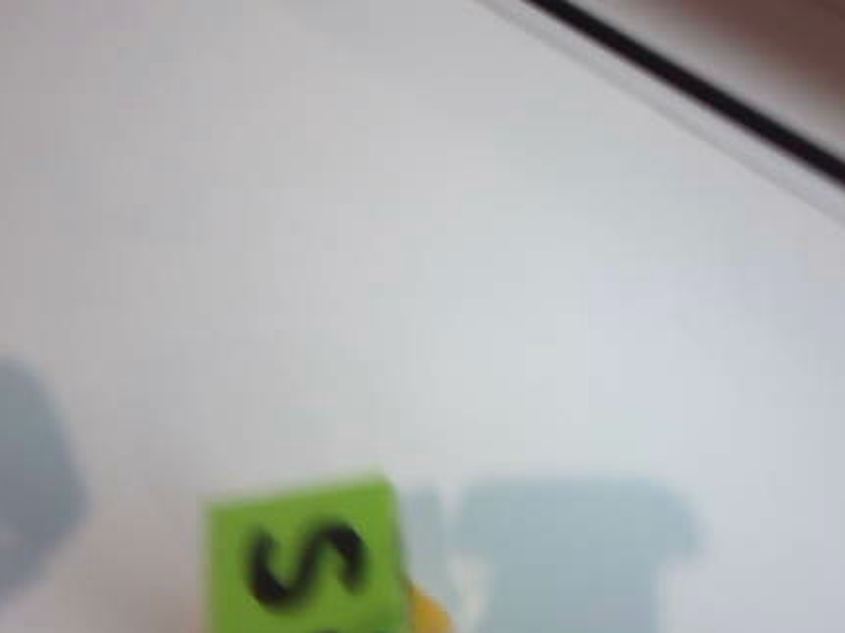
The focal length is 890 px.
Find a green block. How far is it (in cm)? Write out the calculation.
Pixel: (306, 565)
Edge pixels: (207, 601), (403, 572)
Span in the image = √((403 - 207)² + (601 - 572)²) = 198 px
Actual span ≈ 5.1 cm
Depth = focal length × actual span / span in the image = 890 × 5.1 / 198 = 22.9 cm
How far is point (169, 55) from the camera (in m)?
0.449
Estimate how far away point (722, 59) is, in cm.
42.7
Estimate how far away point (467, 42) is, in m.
0.442
